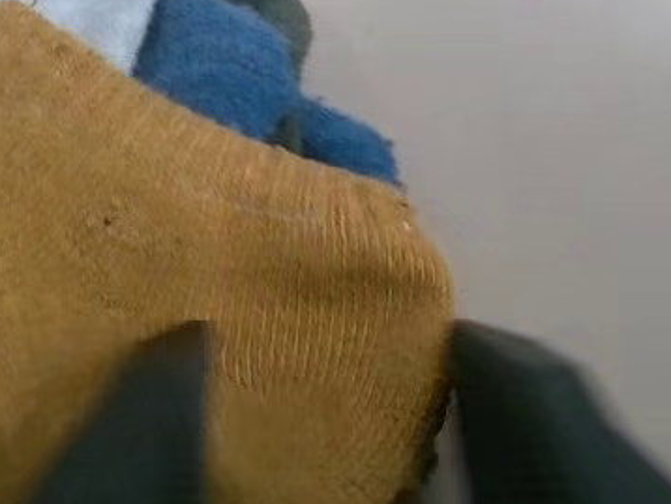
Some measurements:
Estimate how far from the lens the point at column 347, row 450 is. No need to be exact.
About 10 cm.
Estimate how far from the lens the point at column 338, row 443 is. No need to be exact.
About 10 cm.
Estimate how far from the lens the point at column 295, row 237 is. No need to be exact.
About 11 cm.
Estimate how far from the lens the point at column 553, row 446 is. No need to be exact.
About 8 cm.
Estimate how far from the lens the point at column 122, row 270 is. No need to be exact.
About 10 cm.
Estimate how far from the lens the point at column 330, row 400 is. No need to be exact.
About 10 cm.
